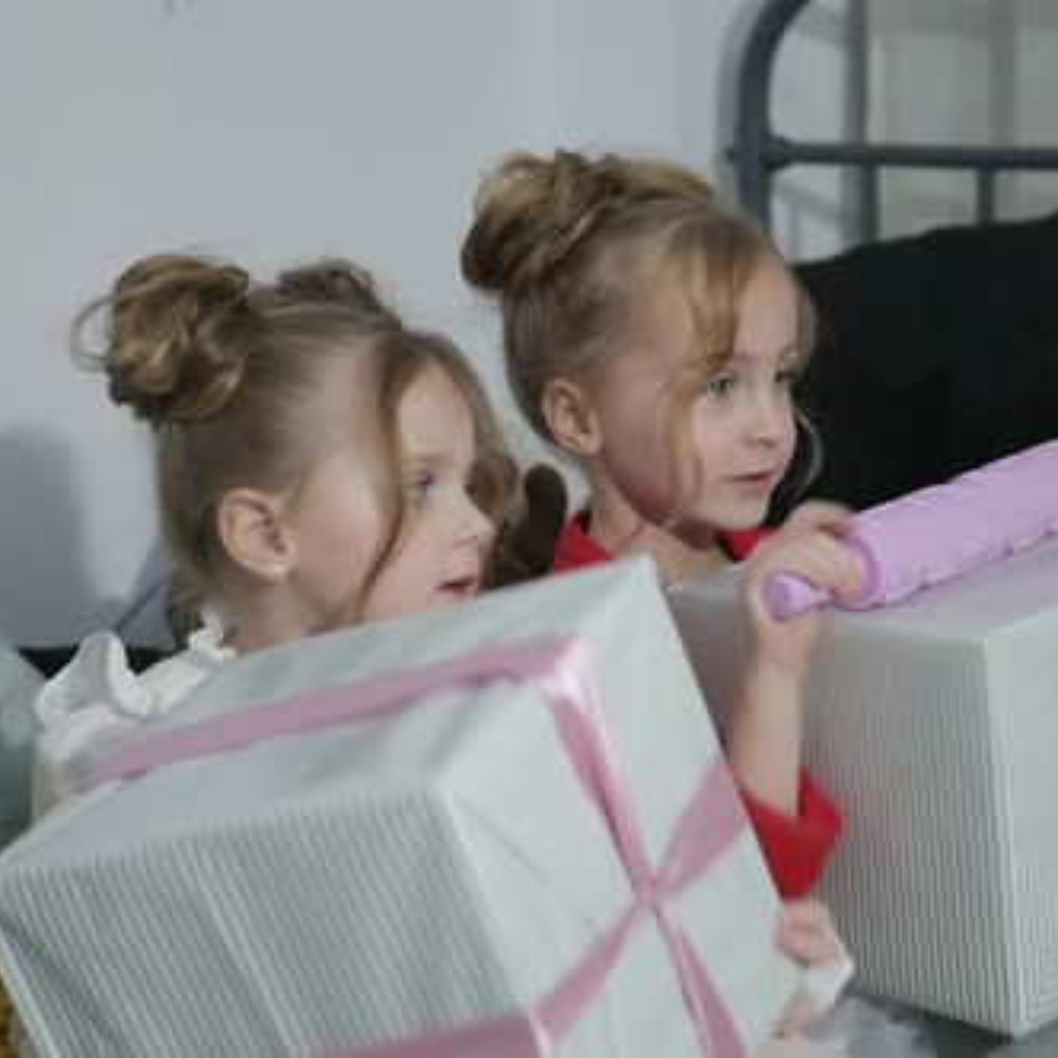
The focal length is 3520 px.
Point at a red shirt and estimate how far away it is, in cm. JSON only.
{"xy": [769, 826], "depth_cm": 185.2}
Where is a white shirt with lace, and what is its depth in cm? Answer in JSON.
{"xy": [109, 705], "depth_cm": 195.9}
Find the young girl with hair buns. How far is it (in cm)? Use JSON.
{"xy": [275, 479], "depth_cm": 201.0}
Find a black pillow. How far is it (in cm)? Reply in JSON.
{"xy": [951, 355], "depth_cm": 268.1}
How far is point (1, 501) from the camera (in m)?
2.57
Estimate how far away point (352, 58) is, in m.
2.81
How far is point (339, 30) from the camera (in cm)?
279.2
